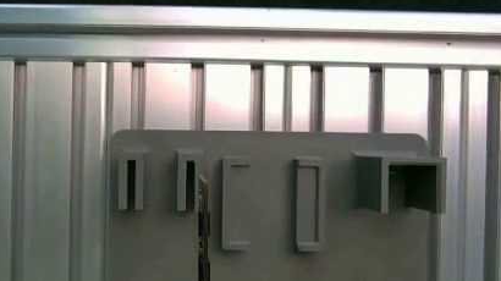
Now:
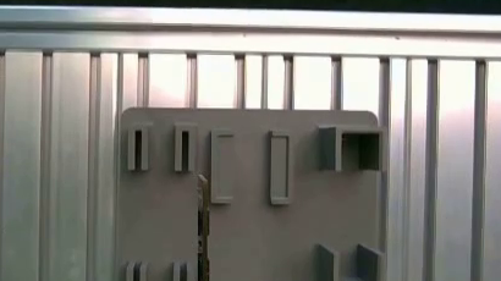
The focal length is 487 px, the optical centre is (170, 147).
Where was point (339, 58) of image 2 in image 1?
[379, 68]
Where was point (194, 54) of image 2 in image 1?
[201, 63]
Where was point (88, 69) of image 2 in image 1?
[70, 81]
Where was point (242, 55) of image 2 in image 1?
[260, 65]
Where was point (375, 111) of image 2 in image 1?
[424, 134]
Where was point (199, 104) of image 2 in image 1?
[207, 125]
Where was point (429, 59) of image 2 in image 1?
[490, 69]
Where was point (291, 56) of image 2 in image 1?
[320, 66]
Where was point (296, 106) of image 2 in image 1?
[326, 128]
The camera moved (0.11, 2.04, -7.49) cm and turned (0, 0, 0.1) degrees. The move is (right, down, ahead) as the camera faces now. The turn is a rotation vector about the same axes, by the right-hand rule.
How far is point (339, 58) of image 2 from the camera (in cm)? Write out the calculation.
In image 1: (379, 68)
Lens distortion: small
Corrected for the turn = (379, 68) rotated by (0, 0, -0.1) degrees = (379, 68)
Disparity in x = 379 - 339 = 40 px
Pixels from centre = 379 - 170 = 209 px
Depth = (focal length * move right - pixels from centre * move ahead) / disparity = (487 * 0.11 - 209 * (-7.49)) / 40 = (53.57 - (-1565.41)) / 40 = 1618.98 / 40 = 40.5 cm
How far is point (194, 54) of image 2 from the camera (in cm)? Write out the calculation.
In image 1: (201, 63)
Lens distortion: small
Corrected for the turn = (201, 63) rotated by (0, 0, -0.1) degrees = (201, 63)
Disparity in y = 63 - 54 = 9 px, too small to triangulate
Depth by eye: about 39.7 cm
